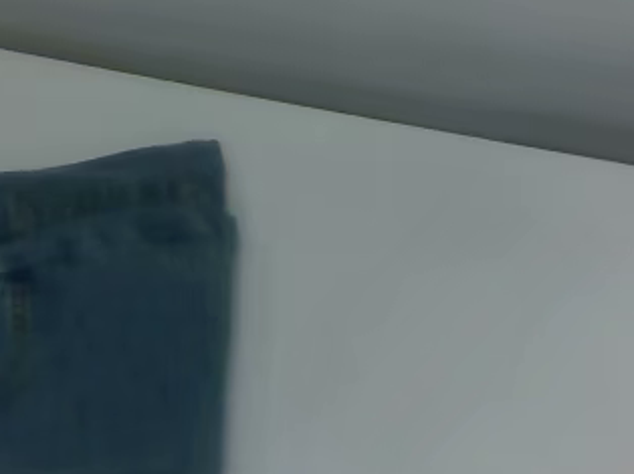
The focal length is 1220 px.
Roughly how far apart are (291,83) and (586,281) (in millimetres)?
273

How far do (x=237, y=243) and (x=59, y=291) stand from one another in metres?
0.108

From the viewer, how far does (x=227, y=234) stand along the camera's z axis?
2.314 ft

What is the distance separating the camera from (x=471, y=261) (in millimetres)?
700

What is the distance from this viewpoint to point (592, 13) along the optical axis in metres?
0.740

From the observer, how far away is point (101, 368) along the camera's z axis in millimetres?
641

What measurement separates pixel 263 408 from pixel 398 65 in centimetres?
27.1

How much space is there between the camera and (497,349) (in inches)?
26.34

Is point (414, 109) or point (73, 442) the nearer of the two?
point (73, 442)

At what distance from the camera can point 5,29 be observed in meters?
0.880

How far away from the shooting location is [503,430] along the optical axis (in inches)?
25.41

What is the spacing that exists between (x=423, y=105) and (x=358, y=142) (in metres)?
0.119

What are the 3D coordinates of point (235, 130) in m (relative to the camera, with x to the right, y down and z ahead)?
(-0.050, -0.066, 0.758)

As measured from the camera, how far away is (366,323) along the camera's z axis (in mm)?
683

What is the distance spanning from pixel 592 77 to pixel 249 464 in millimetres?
333

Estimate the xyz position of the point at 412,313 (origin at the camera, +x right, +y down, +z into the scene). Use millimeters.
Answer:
(53, 43, 684)

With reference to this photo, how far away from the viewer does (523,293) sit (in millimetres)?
687

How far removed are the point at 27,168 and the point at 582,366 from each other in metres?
0.349

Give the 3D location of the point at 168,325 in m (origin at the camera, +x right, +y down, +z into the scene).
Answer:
(-0.080, 0.048, 0.656)
